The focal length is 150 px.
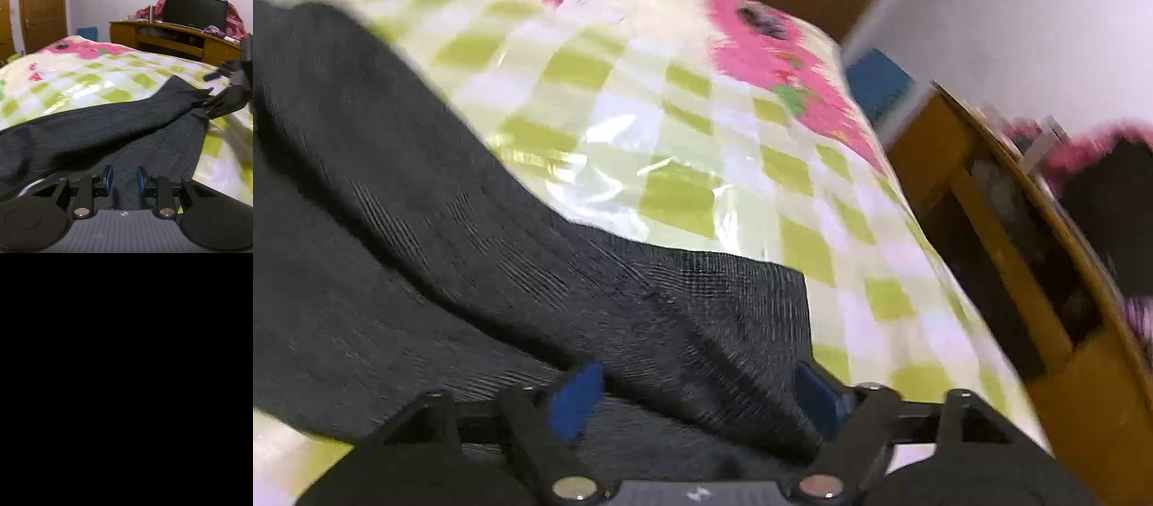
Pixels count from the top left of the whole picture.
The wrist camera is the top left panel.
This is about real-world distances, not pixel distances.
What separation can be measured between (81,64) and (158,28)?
91.6cm

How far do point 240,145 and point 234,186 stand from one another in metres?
0.113

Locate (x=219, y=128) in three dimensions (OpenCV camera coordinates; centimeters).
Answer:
(20.0, 0.2, 26.9)

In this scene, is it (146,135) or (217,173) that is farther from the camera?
(146,135)

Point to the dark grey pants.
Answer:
(88,124)

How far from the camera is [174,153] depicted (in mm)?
221

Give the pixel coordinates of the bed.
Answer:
(76,77)

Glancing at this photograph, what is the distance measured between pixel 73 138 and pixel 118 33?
4.727 ft

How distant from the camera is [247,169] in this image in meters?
0.183

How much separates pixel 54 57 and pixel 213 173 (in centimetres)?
76.7

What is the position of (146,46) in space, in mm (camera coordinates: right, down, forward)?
(182, -757, 1208)

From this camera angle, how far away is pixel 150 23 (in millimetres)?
1017

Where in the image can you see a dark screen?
(195, 13)

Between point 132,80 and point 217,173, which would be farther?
point 132,80

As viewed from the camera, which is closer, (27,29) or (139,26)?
(139,26)

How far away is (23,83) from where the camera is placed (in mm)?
417

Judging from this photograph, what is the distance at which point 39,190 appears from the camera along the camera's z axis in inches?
2.88

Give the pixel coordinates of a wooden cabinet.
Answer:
(171, 39)

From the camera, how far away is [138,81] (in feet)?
1.285

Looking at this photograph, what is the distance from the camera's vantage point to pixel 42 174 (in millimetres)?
181

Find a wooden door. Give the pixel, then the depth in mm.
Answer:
[43,23], 1787 mm

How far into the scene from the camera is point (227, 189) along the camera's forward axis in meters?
0.158
